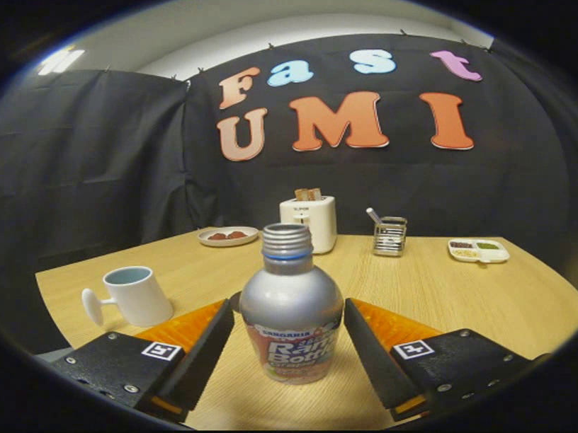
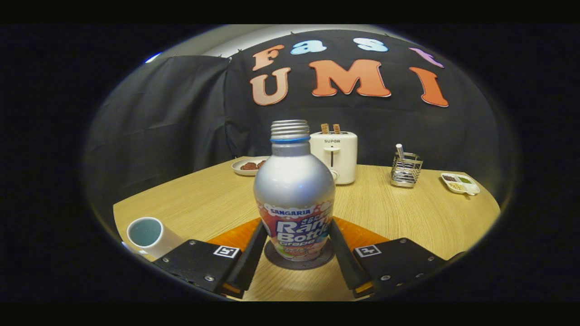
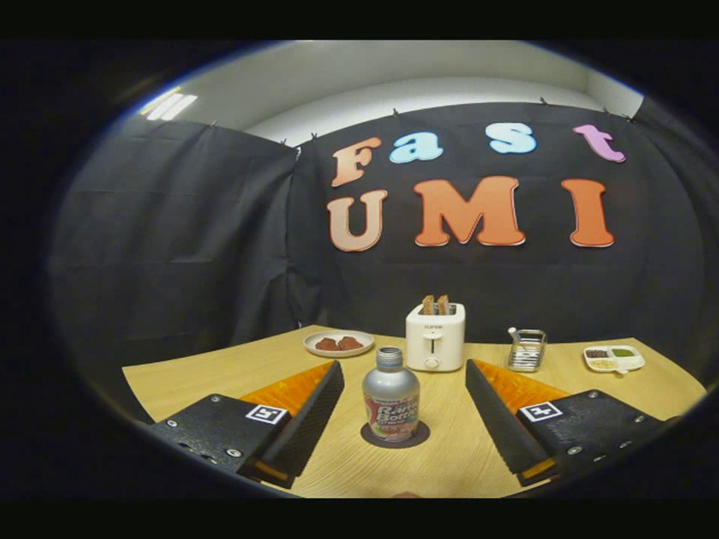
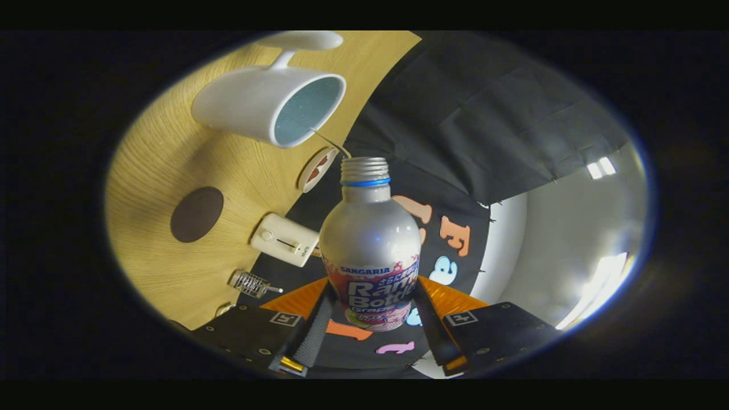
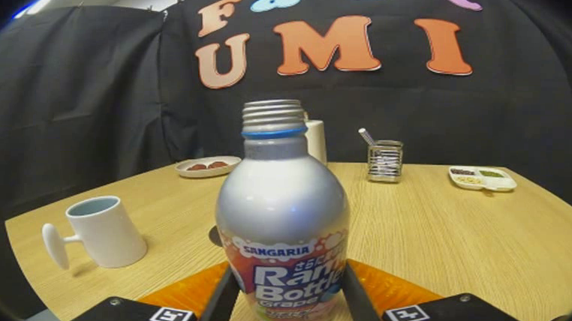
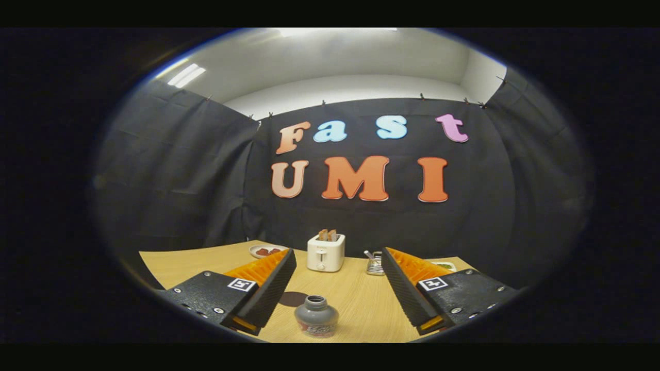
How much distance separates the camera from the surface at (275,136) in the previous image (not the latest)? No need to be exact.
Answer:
0.10m
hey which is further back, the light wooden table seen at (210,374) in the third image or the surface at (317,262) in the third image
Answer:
the surface at (317,262) in the third image
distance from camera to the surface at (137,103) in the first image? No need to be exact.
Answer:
0.76m
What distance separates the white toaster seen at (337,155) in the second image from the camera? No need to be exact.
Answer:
0.37m
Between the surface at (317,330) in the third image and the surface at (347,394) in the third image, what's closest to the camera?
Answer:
the surface at (347,394) in the third image
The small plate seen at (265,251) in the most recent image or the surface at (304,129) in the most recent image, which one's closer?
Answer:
the small plate seen at (265,251) in the most recent image
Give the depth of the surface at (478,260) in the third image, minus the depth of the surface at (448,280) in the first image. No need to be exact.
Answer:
0.37m
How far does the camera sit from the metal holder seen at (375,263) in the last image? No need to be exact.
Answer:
0.58m
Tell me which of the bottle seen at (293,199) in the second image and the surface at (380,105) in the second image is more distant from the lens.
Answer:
the surface at (380,105) in the second image
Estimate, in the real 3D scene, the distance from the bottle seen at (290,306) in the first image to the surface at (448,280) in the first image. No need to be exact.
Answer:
0.36m
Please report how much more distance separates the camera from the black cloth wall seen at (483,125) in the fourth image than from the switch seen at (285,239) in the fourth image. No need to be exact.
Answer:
0.15m
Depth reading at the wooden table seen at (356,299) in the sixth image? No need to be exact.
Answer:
0.40m
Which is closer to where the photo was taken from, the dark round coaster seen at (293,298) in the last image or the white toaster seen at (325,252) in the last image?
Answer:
the dark round coaster
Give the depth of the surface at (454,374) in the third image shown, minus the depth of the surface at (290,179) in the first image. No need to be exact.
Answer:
-0.44m
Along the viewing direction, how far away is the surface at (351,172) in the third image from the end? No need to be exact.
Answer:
0.10m
